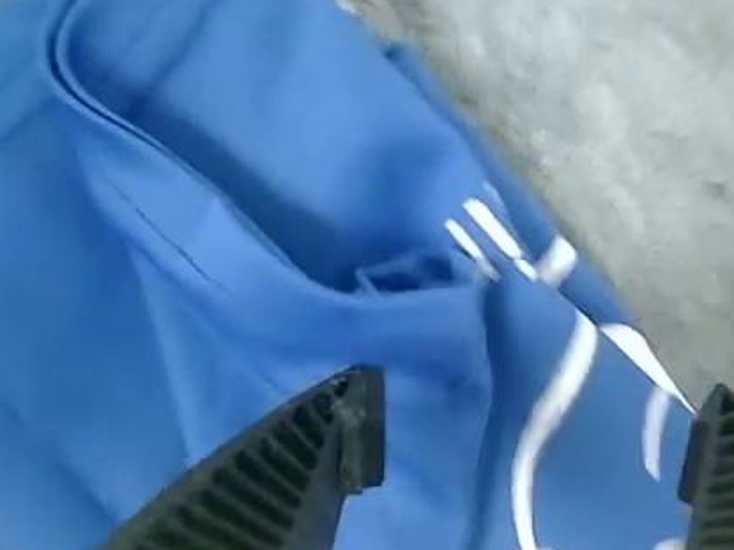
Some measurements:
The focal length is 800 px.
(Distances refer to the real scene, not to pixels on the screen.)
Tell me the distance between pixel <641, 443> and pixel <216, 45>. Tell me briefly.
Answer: Roughly 116 mm in a straight line.
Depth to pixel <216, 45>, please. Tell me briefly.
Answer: Close to 153 mm.
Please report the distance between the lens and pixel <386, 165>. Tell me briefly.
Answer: Depth: 156 mm.
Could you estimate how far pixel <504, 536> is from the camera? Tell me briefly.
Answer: It's 168 mm away.
